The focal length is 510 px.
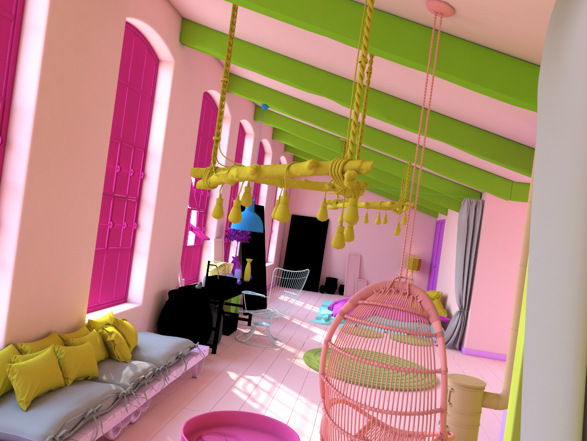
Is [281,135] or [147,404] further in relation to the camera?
[281,135]

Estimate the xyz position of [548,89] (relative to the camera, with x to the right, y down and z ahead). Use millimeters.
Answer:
(717, -384, 1431)

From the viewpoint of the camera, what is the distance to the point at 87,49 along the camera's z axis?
4.22m

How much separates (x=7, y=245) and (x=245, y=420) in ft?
7.50

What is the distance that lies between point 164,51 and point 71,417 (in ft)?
13.5

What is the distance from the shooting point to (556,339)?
1.37 m

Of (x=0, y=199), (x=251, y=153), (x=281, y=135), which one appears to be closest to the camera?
(x=0, y=199)

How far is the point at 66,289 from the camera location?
4.38 metres

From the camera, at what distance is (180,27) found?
6.01 meters

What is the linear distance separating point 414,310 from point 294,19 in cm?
228

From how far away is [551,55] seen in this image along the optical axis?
4.68ft

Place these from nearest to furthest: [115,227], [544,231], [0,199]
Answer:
[544,231] < [0,199] < [115,227]

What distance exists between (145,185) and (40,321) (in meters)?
2.30

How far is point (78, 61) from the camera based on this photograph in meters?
4.11

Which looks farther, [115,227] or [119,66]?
[115,227]

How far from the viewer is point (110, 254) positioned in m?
5.53

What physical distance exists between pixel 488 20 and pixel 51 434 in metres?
3.72

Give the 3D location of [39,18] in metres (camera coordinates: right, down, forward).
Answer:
(-1.85, -1.50, 3.69)

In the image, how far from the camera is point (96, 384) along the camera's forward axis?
3.88 metres

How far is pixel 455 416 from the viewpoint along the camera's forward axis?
399cm

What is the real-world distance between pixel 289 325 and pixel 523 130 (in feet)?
19.2

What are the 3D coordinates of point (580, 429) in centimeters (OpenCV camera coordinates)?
(75, 53, 133)

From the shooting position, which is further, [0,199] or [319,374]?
[0,199]
